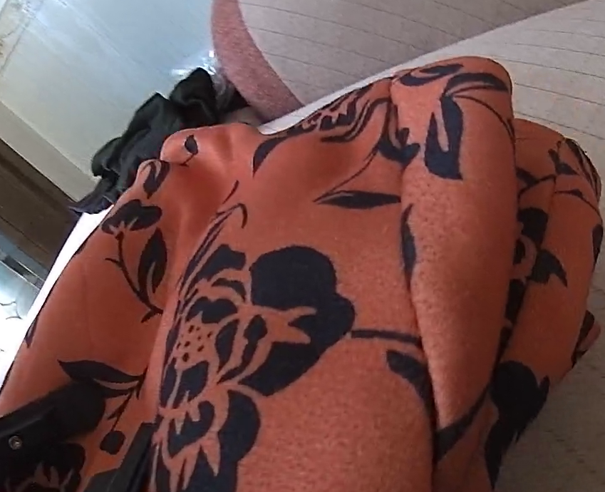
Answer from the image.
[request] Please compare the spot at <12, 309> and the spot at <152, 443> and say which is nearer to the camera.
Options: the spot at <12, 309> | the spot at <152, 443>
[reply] the spot at <152, 443>
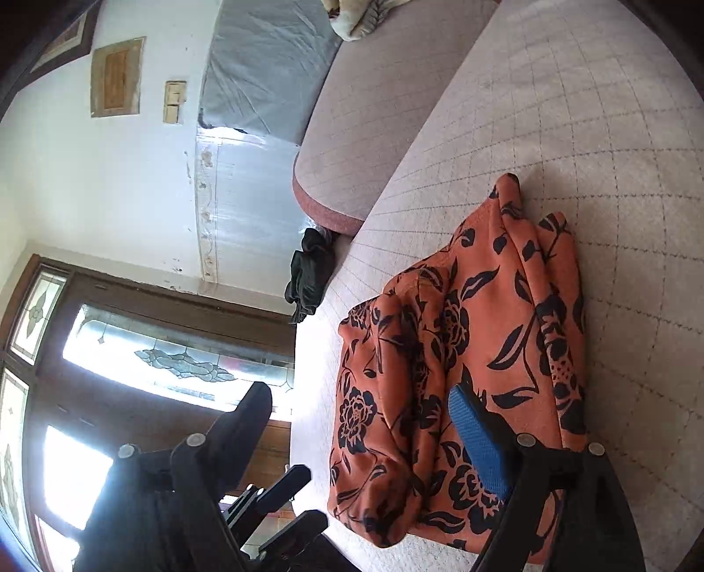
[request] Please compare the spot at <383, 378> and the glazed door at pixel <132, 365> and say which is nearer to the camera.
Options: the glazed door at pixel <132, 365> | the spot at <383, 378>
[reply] the spot at <383, 378>
